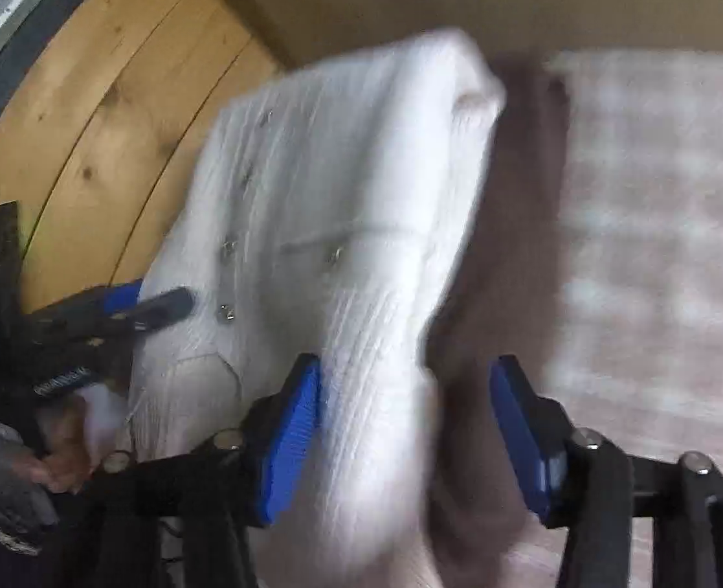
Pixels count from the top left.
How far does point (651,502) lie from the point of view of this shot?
About 6.0 cm from the camera.
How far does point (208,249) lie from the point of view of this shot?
About 19.0 cm from the camera.
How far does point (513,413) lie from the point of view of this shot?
About 9.2 cm from the camera.
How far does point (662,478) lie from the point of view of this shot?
About 6.2 cm from the camera.
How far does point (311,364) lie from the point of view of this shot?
About 11.3 cm from the camera.
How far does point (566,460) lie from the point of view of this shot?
About 7.2 cm from the camera.
